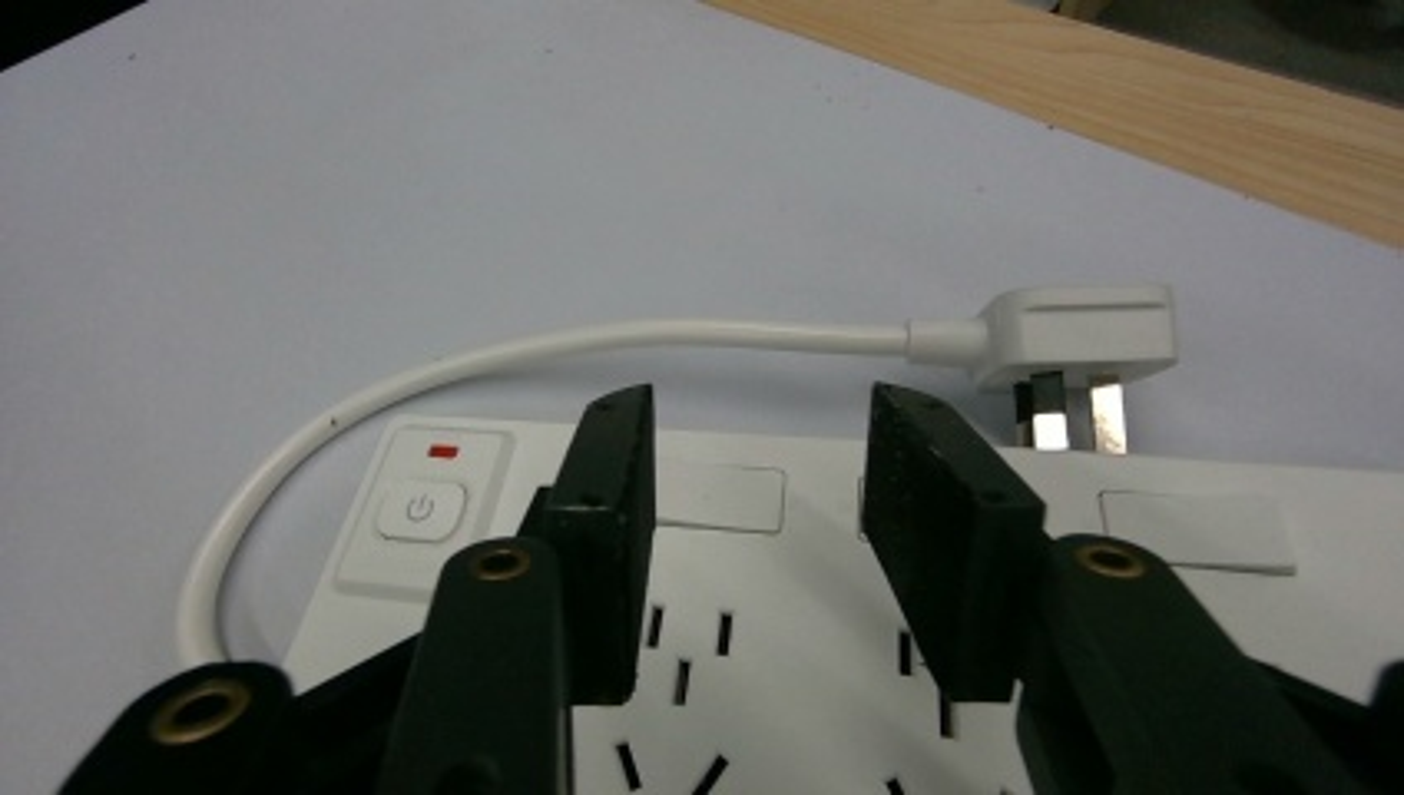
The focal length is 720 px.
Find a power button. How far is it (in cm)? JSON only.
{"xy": [422, 505], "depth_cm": 14.8}
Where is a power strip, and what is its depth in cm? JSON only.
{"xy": [786, 700], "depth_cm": 12.1}
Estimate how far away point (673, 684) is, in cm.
12.4
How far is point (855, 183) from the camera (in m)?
0.226
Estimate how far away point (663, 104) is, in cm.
26.3
